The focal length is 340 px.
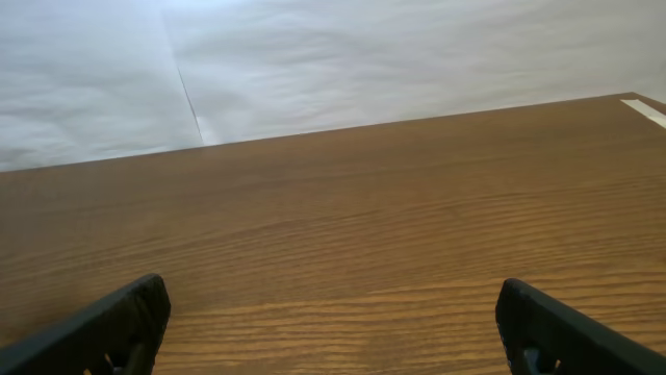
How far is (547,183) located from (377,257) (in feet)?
0.802

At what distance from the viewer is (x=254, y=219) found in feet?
1.403

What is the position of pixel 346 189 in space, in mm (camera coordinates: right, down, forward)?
(20, -3, 460)

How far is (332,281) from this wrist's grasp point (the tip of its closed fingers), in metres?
0.234

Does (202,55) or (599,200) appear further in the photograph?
(202,55)

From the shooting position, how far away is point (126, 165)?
61.0cm

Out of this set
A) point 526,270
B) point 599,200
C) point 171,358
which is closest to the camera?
point 171,358

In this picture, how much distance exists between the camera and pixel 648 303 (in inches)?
10.56

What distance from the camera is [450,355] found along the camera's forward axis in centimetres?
25.2

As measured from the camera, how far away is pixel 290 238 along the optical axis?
1.272 feet

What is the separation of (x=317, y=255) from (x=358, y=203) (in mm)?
100

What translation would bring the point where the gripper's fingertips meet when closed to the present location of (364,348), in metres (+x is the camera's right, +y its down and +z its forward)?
(0.026, 0.092, 0.166)

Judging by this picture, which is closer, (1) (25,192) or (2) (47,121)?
(1) (25,192)

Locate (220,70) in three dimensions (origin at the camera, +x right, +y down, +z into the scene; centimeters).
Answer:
(-18.6, -20.2, 56.9)

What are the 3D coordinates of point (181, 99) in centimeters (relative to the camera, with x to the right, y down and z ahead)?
(-26.2, -16.0, 59.3)

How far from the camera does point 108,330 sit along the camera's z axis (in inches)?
2.90

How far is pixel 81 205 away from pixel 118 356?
0.538 metres

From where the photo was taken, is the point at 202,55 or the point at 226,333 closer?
the point at 226,333

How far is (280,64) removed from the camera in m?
0.567

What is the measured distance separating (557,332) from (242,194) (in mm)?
445

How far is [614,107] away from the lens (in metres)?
0.574

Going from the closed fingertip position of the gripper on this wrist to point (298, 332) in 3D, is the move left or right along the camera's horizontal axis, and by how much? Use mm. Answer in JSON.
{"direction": "left", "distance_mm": 28}

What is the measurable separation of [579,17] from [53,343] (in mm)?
726

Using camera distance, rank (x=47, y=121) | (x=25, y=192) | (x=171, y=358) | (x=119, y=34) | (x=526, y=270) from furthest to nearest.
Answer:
(x=47, y=121) → (x=25, y=192) → (x=119, y=34) → (x=526, y=270) → (x=171, y=358)

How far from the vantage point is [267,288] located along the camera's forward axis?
330 millimetres

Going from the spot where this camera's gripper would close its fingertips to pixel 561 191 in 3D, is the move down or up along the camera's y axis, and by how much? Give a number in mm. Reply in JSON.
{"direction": "up", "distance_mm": 30}

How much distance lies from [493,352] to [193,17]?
57.9cm
